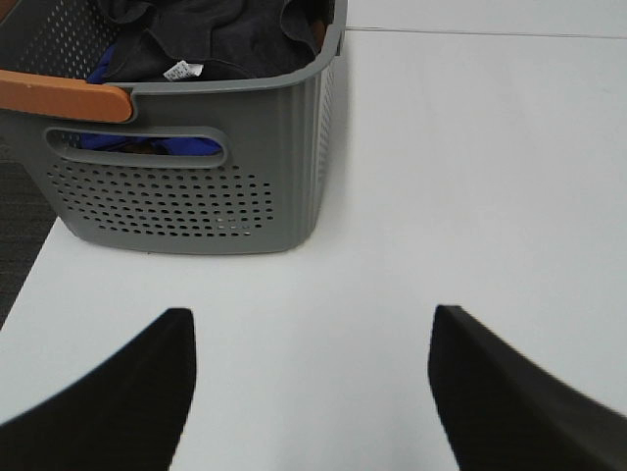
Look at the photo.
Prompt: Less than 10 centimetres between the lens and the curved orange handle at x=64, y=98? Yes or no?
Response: No.

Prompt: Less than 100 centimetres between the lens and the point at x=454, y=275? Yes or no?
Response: Yes.

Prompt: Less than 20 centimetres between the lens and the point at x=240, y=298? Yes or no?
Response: No.

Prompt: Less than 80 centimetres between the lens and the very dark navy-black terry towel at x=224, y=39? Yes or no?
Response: Yes.

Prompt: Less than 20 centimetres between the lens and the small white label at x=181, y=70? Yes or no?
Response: No.

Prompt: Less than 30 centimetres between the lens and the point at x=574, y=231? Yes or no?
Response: No.

